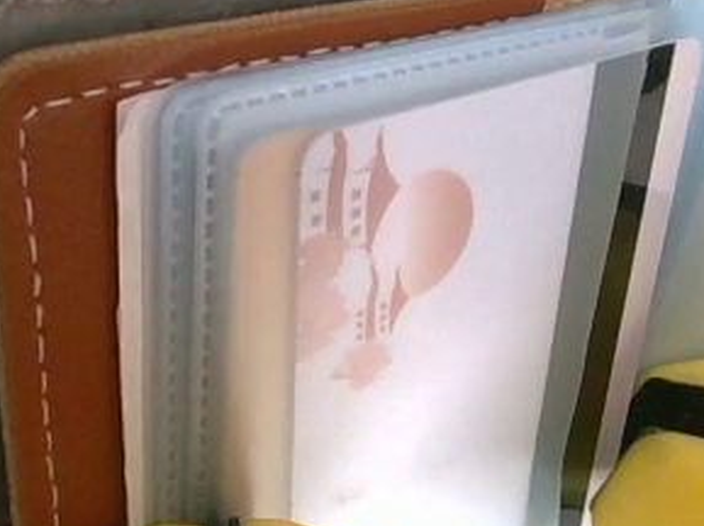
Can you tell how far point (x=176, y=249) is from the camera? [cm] 7.8 cm
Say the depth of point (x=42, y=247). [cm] 7.1 cm
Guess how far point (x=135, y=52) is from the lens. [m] 0.070 m
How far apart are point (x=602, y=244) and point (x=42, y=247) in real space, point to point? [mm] 71 mm
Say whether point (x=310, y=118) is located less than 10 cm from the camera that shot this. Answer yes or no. Yes
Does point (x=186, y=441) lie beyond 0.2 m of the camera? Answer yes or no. No
